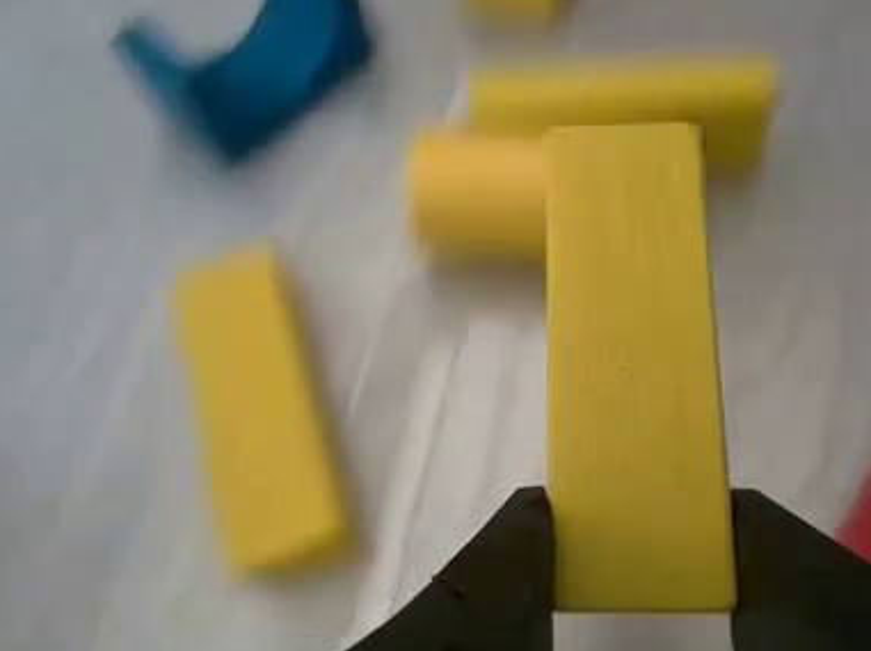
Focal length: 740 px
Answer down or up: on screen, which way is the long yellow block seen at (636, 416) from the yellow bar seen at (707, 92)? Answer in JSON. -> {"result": "down"}
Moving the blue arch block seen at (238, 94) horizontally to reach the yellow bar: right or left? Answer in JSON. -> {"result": "right"}
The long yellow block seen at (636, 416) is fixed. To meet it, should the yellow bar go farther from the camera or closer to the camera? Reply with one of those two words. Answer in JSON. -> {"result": "closer"}
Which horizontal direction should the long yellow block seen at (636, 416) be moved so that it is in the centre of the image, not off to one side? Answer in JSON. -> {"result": "left"}
